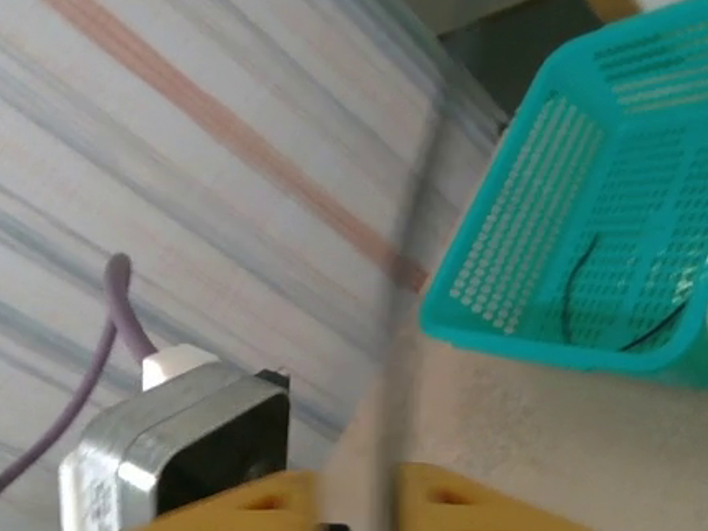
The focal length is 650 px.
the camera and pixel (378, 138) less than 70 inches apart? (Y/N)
Y.

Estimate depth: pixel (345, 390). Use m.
0.83 meters.

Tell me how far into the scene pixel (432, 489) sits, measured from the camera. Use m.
0.08 meters.

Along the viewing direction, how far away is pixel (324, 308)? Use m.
0.82 meters.

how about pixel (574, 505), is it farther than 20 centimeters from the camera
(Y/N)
Y.

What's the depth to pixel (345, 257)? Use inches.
33 inches.

